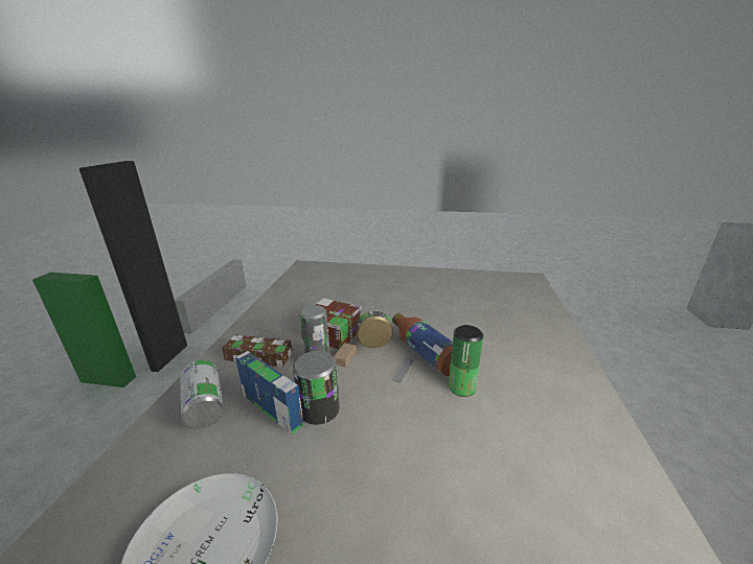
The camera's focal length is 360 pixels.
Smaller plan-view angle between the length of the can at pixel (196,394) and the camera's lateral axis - 63 degrees
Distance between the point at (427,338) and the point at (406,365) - 0.073m
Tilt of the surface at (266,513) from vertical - 63 degrees
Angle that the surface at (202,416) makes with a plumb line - 0 degrees
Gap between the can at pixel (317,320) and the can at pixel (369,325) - 0.069m
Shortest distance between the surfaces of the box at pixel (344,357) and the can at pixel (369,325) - 0.014m
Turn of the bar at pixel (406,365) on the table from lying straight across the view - 65 degrees
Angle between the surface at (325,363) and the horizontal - 1 degree
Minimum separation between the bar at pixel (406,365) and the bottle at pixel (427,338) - 0.017m
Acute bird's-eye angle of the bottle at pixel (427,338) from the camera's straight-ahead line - 31 degrees
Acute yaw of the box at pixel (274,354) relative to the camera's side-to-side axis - 11 degrees
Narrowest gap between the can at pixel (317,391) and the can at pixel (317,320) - 0.075m
